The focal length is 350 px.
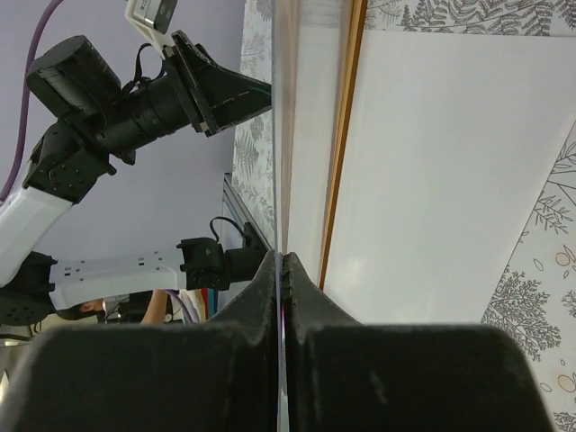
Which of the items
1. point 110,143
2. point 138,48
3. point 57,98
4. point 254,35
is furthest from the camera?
point 138,48

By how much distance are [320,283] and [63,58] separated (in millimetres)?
373

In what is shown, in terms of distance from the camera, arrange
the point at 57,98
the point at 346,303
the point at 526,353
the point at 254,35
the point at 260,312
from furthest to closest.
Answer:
the point at 254,35
the point at 346,303
the point at 57,98
the point at 526,353
the point at 260,312

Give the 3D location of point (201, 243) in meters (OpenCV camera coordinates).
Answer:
(-0.148, 0.045, 0.614)

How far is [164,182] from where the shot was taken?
85.3 centimetres

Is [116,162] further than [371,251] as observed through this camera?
Yes

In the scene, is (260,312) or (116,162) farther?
(116,162)

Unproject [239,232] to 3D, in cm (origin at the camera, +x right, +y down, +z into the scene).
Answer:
(-10.1, 3.3, 76.8)

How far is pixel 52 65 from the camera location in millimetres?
314

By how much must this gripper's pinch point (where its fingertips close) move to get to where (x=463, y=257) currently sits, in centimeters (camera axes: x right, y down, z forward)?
(13.3, 1.3, 11.1)

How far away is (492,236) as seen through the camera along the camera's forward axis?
9.35 inches

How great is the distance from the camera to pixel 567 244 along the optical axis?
0.196 meters

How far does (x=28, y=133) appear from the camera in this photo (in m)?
0.694

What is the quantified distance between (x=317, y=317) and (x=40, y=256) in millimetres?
590

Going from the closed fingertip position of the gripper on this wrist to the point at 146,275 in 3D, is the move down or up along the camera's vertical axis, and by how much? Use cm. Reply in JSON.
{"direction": "down", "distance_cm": 7.4}

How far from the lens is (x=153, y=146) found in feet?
2.626

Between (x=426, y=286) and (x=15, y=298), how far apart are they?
517 mm

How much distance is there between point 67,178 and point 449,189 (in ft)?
1.257

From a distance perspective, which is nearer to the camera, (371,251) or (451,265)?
(451,265)

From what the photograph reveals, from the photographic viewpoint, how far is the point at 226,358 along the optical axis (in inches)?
1.30

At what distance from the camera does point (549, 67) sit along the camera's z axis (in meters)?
0.199

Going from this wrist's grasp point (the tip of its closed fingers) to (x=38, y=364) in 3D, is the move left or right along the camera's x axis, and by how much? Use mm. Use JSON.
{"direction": "left", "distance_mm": 21}

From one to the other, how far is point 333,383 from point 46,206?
467 mm

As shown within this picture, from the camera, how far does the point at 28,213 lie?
40.5cm

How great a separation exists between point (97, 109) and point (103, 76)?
1.33 inches

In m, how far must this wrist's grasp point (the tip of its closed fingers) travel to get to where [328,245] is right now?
0.297

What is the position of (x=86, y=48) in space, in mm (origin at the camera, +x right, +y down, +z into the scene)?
(-185, -157, 324)
